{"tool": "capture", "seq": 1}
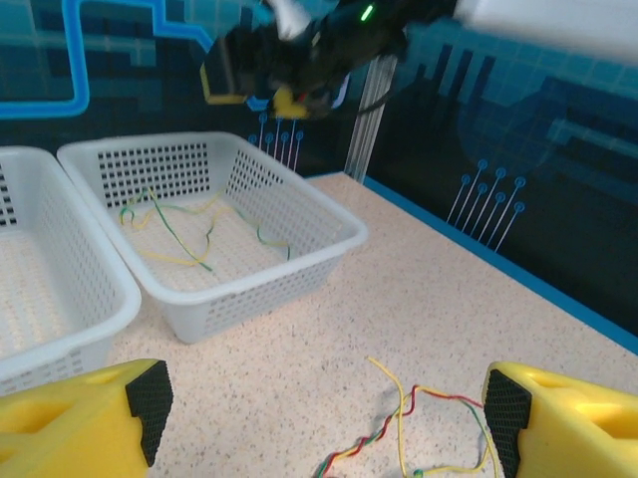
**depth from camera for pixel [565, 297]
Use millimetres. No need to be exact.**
640 millimeters

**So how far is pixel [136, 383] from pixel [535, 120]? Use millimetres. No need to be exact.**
697 millimeters

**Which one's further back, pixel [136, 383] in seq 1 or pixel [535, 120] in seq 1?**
pixel [535, 120] in seq 1

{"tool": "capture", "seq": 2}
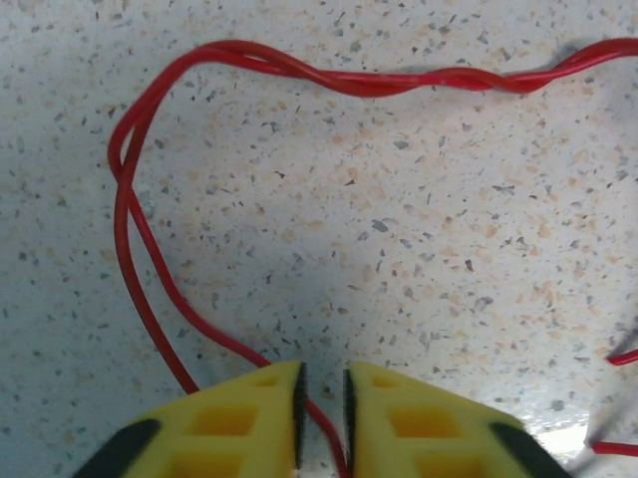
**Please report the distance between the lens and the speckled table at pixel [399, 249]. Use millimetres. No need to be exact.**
117 millimeters

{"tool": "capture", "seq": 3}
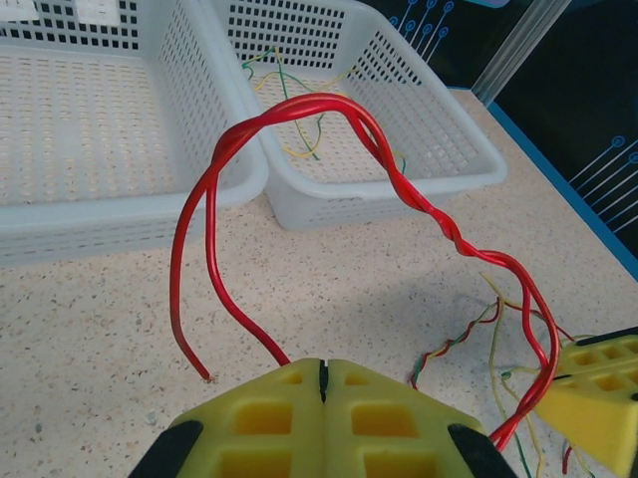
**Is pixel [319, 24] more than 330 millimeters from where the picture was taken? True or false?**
true

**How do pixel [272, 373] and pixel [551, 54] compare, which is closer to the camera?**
pixel [272, 373]

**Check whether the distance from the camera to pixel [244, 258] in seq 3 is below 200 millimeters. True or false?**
false

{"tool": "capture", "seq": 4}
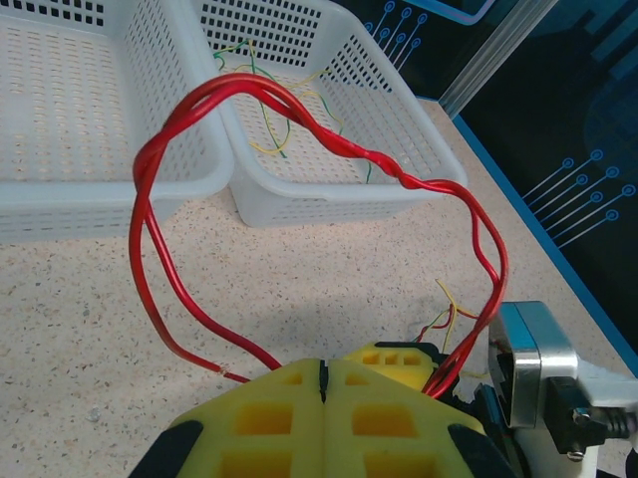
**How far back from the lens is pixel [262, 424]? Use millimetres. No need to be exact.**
73 millimeters

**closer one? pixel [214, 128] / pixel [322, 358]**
pixel [214, 128]

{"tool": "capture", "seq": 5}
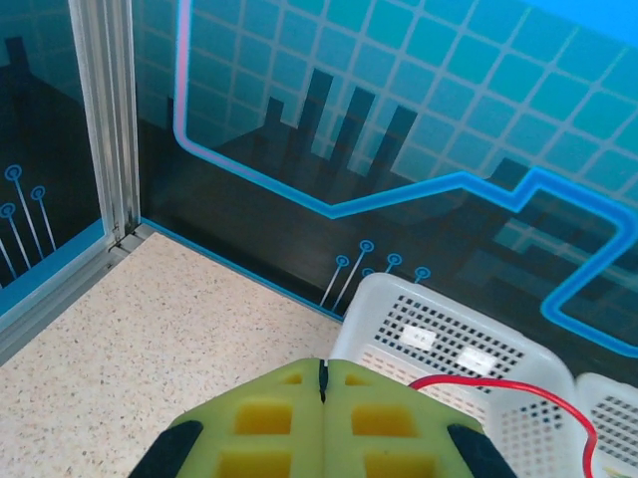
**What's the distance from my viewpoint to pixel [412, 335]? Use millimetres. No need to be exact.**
490 millimeters

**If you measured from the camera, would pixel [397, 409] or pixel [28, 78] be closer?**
pixel [397, 409]

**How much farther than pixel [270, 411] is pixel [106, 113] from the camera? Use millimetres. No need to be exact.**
375 millimeters

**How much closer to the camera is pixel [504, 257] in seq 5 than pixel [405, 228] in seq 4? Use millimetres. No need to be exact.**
84 millimeters

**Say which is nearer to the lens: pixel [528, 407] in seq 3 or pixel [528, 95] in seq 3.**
pixel [528, 407] in seq 3

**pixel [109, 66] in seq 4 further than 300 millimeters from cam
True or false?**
true

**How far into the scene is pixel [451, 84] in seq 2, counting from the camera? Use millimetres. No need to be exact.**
120 millimeters

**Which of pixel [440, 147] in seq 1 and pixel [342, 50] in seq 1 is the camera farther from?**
pixel [440, 147] in seq 1

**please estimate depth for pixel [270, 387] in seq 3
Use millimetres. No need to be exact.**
75 millimeters

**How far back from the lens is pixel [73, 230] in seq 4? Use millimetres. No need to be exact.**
279 millimeters

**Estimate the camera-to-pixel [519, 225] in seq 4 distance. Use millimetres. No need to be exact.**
639 millimeters

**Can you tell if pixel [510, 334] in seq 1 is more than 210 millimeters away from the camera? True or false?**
true

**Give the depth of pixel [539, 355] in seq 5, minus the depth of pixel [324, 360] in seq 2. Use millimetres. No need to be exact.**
336 millimeters

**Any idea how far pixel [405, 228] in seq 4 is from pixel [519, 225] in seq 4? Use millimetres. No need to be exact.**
264 millimeters

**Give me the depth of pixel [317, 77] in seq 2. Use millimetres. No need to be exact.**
121 millimeters

